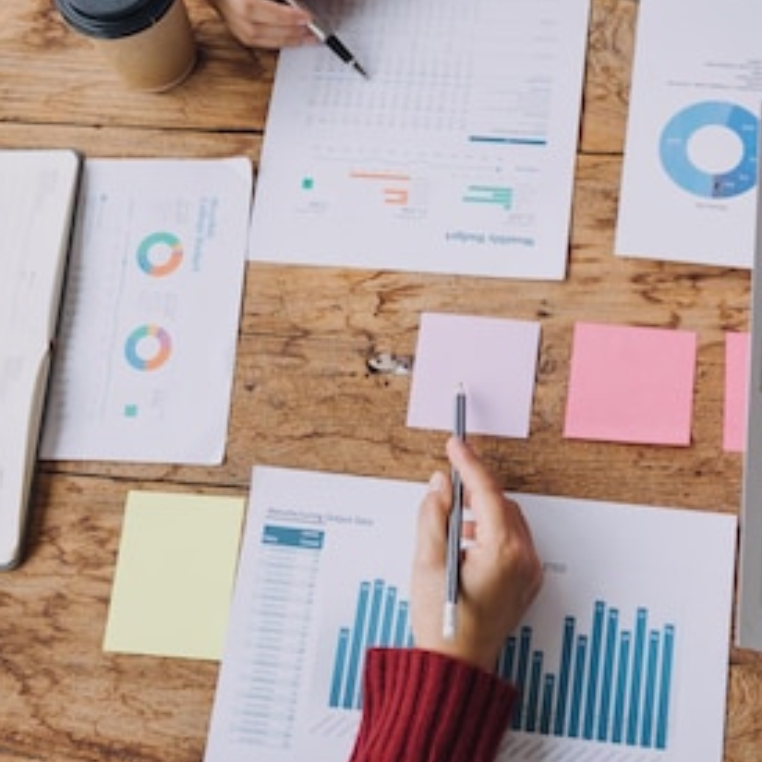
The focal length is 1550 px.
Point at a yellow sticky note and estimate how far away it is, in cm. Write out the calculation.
Position in the image: (175, 574)
Opposite edges: (153, 652), (195, 494)
Size in pixels = sqrt((195 - 153)^2 + (652 - 494)^2) = 163 px
True size ≈ 8.8 cm
Depth = focal length * true size / size in pixels = 1550 * 8.8 / 163 = 83.7 cm
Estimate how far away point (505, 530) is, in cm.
80.1
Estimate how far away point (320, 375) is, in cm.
86.8
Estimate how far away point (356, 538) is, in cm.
84.0
